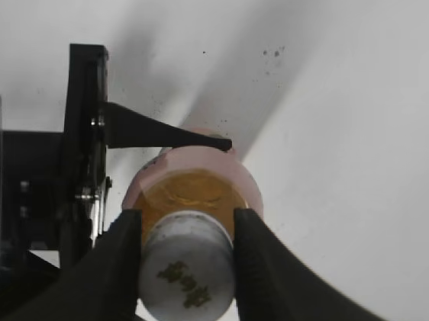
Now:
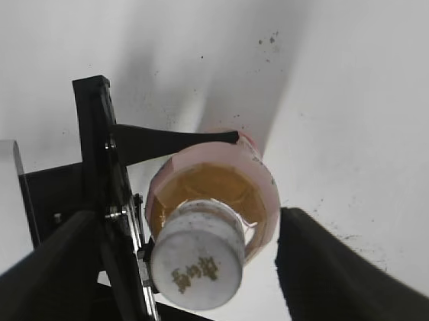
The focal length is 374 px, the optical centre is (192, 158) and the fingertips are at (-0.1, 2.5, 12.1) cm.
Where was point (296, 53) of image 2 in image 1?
[296, 73]
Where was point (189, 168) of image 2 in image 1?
[185, 171]
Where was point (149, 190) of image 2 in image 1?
[133, 182]
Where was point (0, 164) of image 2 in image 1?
out of view
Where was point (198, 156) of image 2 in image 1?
[194, 160]
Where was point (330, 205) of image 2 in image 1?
[291, 230]
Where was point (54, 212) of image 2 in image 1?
[21, 179]
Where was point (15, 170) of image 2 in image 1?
out of view
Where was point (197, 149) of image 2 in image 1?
[193, 151]
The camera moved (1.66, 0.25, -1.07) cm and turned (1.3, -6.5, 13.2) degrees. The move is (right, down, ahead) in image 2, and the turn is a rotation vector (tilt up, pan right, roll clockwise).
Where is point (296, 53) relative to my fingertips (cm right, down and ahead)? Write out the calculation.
Match in image 1: (296, 73)
Lens distortion: small
Corrected for the turn = (296, 73) rotated by (-1.3, 6.5, -13.2) degrees = (320, 52)
Parallax in x = 320 - 296 = 24 px
Pixels from centre = 320 - 192 = 128 px
Depth = (focal length * move right - pixels from centre * move ahead) / parallax = (374 * 1.66 - 128 * (-1.07)) / 24 = (620.84 - (-136.96)) / 24 = 757.8 / 24 = 31.6 cm
Right of the camera = (x - centre x) * depth / focal length = (296 - 192) * 31.6 / 374 = 8.8 cm
Down from the camera = (y - centre y) * depth / focal length = (53 - 158) * 31.6 / 374 = -8.9 cm
Offset = (right, down, depth) - fingertips = (8.8, -8.9, 31.6) - (-0.1, 2.5, 12.1) = (8.9, -11.4, 19.5) cm
Between the fingers? no
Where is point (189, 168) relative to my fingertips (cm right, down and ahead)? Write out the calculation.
Match in image 1: (185, 171)
Lens distortion: small
Corrected for the turn = (185, 171) rotated by (-1.3, 6.5, -13.2) degrees = (231, 176)
Parallax in x = 231 - 189 = 42 px
Pixels from centre = 231 - 192 = 39 px
Depth = (focal length * move right - pixels from centre * move ahead) / parallax = (374 * 1.66 - 39 * (-1.07)) / 42 = (620.84 - (-41.73)) / 42 = 662.57 / 42 = 15.8 cm
Right of the camera = (x - centre x) * depth / focal length = (189 - 192) * 15.8 / 374 = -0.1 cm
Down from the camera = (y - centre y) * depth / focal length = (168 - 158) * 15.8 / 374 = 0.4 cm
Offset = (right, down, depth) - fingertips = (-0.1, 0.4, 15.8) - (-0.1, 2.5, 12.1) = (0.0, -2.1, 3.7) cm
Between the fingers? no
